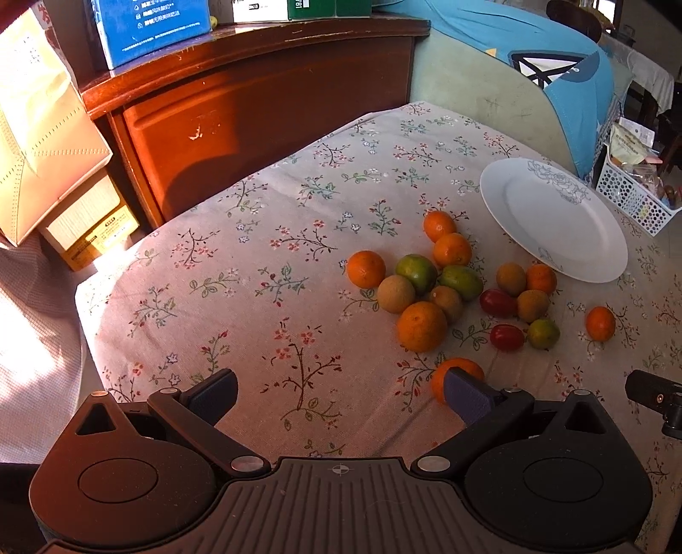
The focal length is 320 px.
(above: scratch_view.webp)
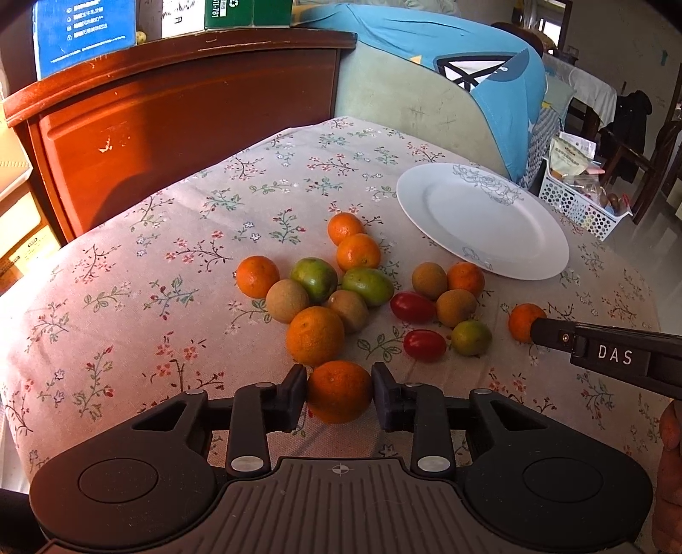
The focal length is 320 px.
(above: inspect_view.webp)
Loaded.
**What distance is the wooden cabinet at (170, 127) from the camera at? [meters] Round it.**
About 0.28 m

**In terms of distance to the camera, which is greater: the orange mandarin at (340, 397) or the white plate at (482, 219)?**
The white plate

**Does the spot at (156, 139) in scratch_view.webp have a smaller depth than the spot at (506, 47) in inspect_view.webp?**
Yep

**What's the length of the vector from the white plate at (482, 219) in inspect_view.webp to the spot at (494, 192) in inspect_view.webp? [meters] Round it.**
About 0.07 m

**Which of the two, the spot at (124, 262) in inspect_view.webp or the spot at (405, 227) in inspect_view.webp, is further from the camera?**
The spot at (405, 227) in inspect_view.webp

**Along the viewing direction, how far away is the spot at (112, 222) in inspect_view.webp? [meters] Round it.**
About 0.26 m

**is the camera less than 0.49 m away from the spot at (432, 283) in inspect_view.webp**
Yep

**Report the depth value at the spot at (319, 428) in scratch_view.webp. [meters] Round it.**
About 0.18 m

